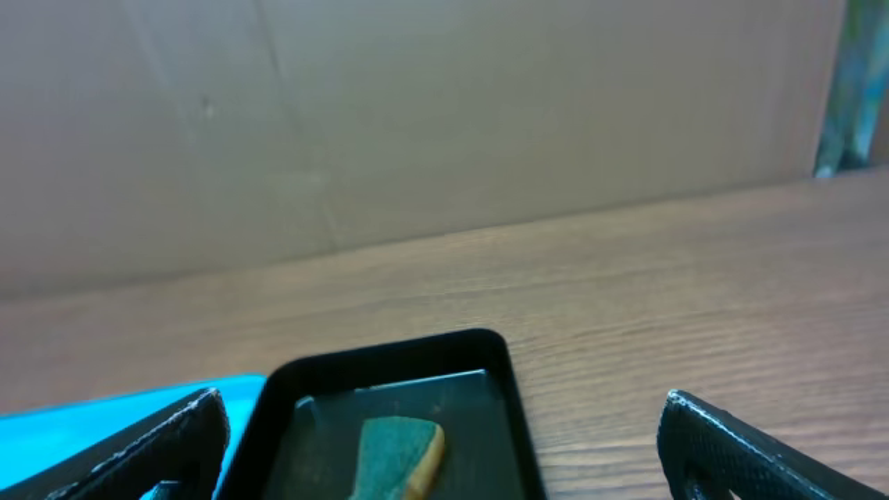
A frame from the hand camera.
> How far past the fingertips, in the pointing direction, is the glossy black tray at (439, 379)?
21.6 cm
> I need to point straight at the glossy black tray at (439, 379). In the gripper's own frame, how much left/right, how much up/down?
0.2 cm to the left and 17.7 cm down
